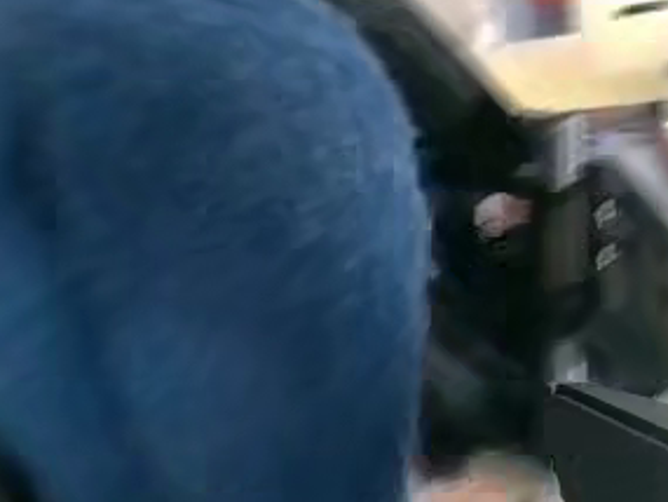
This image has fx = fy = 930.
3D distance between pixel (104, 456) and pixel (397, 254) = 3 cm
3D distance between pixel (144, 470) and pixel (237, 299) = 2 cm
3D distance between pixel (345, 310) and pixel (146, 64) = 3 cm
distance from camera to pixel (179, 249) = 8 cm
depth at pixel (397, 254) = 8 cm
